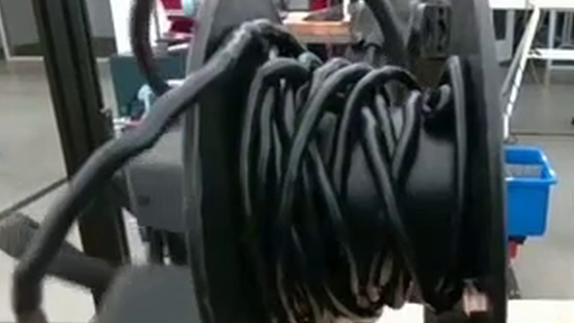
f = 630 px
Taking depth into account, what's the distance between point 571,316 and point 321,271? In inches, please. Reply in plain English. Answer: I'd say 29.2 in.
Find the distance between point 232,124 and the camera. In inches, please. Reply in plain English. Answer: Looks like 4.4 in.
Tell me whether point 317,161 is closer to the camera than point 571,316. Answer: Yes.
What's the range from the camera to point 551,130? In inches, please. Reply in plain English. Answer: Roughly 172.8 in from the viewpoint.
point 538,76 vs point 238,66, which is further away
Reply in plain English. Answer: Looks like point 538,76.
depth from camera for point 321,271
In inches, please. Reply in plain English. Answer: 4.3 in from the camera.
